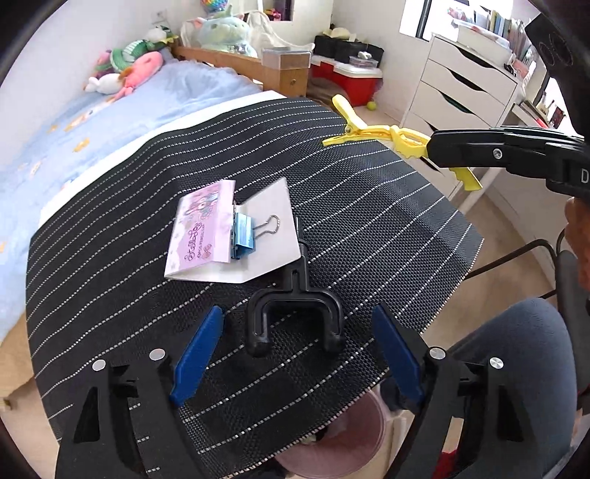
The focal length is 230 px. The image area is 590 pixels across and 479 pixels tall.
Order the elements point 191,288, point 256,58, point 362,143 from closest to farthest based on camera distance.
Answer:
point 191,288 < point 362,143 < point 256,58

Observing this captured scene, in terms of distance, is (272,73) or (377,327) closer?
(377,327)

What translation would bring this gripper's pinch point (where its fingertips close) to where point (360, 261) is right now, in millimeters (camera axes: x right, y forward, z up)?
(41, 12, 28)

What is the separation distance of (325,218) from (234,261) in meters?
0.07

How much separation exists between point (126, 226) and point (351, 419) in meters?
0.56

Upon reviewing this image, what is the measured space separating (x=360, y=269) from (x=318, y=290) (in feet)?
0.12

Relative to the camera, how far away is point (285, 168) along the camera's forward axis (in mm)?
182

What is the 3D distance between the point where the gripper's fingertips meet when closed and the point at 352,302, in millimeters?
33

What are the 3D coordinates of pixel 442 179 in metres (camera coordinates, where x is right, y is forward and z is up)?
(0.586, 0.752, 0.286)

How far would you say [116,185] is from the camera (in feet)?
0.55

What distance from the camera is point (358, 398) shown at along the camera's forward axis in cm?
10.0

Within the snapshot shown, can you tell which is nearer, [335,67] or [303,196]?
[303,196]

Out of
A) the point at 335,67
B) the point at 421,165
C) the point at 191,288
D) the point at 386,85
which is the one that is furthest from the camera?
the point at 386,85

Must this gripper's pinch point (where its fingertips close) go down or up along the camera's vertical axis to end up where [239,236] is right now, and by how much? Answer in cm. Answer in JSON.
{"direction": "up", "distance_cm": 4.2}

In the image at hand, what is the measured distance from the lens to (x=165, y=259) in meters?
0.13

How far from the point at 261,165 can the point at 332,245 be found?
9.4 centimetres

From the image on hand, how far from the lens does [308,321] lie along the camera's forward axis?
0.12 metres

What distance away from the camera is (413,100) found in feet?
2.12

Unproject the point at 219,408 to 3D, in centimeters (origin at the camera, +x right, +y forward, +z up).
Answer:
(-4.0, 9.2, -8.3)

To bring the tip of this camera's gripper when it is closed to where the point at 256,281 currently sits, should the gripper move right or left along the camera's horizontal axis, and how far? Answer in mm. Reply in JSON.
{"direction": "left", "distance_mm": 23}

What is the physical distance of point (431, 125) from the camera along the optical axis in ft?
2.15

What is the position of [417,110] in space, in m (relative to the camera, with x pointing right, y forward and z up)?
(0.464, 0.662, 0.536)

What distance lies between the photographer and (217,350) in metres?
0.11

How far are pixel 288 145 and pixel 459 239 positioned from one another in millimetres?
178

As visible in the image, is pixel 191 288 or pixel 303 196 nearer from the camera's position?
pixel 191 288

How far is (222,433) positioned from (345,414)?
19.31 inches

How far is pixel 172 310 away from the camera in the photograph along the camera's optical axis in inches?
4.61
